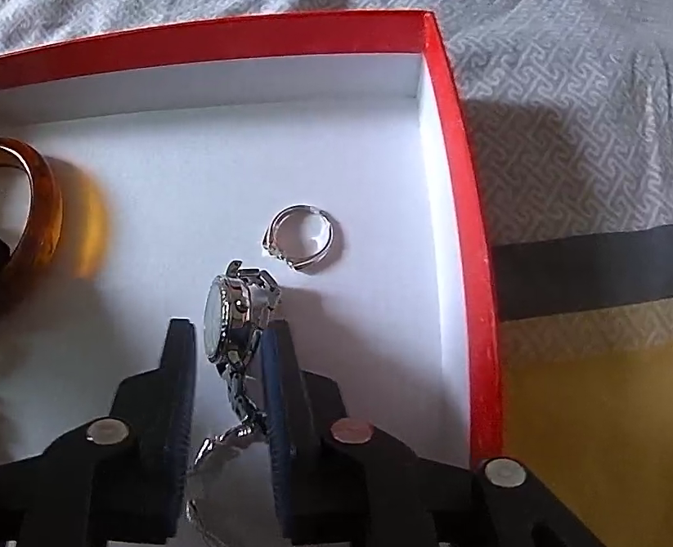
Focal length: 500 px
**What's the distance from my viewpoint to point 419,24 in m?**
approximately 0.134 m

**How much distance lies between point 531,230 and point 87,466, point to point in m?**
approximately 0.131 m

**Quick check: how far is point 524,386 from point 233,391 in m?**
approximately 0.078 m

**Tell me the distance from the camera to point 531,230. Answer in m.**
approximately 0.146 m

